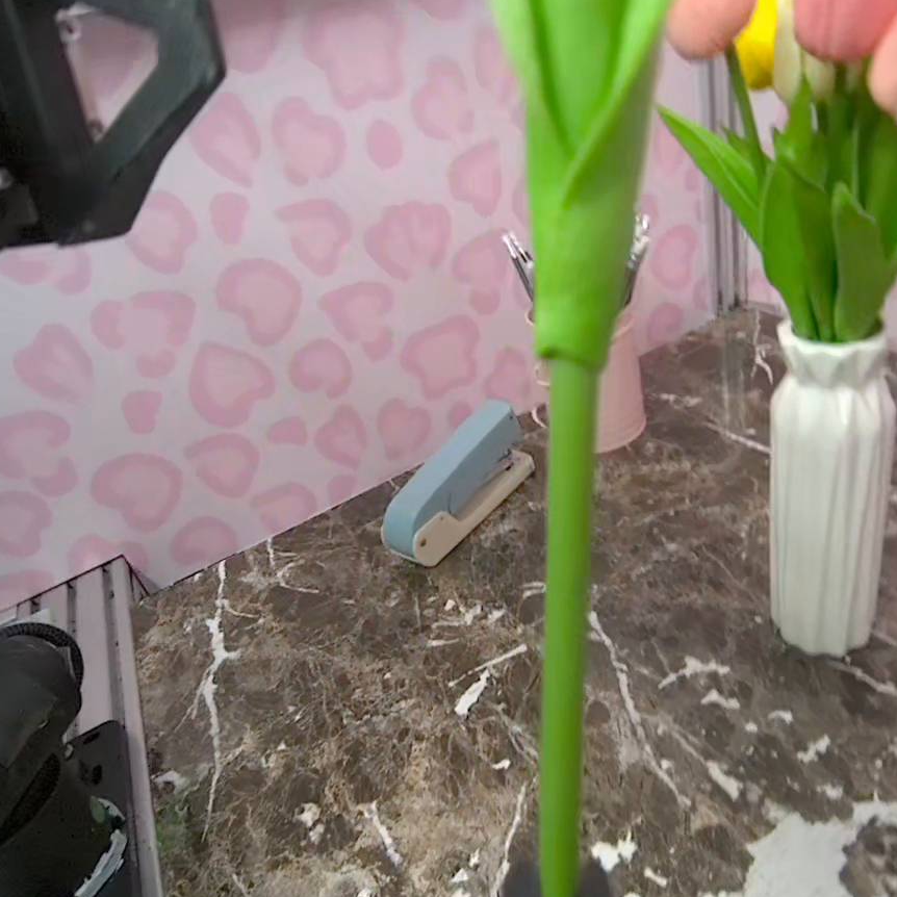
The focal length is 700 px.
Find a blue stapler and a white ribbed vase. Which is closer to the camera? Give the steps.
Blue stapler: at (478, 468), depth: about 56.8 cm
White ribbed vase: at (831, 400), depth: about 32.8 cm
Depths: 32.8 < 56.8
Answer: white ribbed vase
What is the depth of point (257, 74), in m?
0.559
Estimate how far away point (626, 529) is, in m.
0.541
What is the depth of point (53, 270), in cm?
54.0
